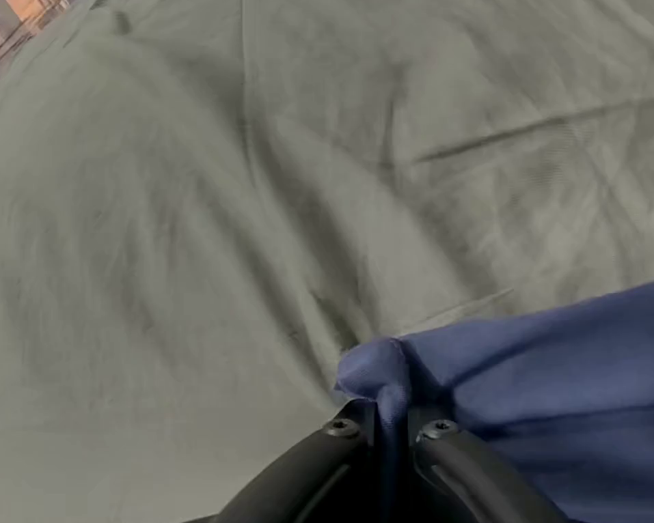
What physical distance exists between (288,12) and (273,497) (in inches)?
8.65

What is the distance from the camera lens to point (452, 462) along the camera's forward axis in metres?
0.07

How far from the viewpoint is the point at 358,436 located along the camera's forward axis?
0.289 feet

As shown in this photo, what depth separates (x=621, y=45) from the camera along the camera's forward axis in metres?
0.11

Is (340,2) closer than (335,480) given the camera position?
No

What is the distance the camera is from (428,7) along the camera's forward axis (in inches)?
6.02

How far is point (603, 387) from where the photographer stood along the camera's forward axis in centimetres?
8.8

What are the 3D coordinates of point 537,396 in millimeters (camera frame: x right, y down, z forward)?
(57, 39, 94)

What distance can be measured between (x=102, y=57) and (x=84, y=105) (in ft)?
0.23

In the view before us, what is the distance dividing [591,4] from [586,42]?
38 millimetres

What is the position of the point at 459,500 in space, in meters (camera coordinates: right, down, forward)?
(0.024, 0.049, 0.066)

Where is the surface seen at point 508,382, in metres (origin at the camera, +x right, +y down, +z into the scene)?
(0.050, 0.035, 0.098)

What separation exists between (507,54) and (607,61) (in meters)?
0.04

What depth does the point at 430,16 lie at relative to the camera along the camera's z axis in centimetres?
14.9

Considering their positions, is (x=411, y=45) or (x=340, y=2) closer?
(x=411, y=45)

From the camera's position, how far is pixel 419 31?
0.478ft

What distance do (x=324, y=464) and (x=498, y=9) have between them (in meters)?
0.19

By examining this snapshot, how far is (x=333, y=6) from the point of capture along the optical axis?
178 millimetres

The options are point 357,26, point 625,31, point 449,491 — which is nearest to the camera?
point 449,491

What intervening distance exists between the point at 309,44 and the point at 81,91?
0.20m

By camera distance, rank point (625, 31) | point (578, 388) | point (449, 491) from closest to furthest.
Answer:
point (449, 491), point (578, 388), point (625, 31)

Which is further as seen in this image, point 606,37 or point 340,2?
point 340,2

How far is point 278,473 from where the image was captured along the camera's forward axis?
0.248 ft
